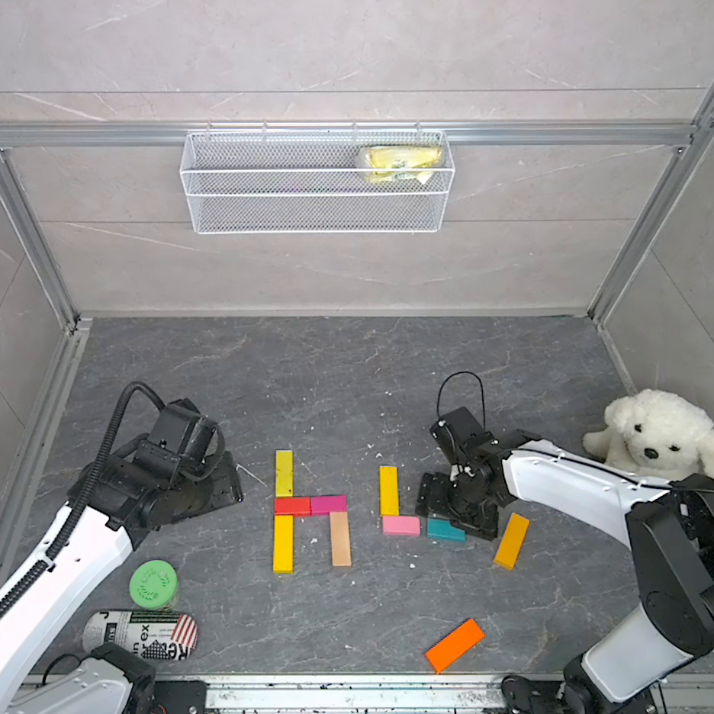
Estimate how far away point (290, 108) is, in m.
0.918
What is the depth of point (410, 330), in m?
1.211
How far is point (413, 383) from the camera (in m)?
1.116
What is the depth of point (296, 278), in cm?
119.5
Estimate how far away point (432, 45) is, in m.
0.841
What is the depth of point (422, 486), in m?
0.857
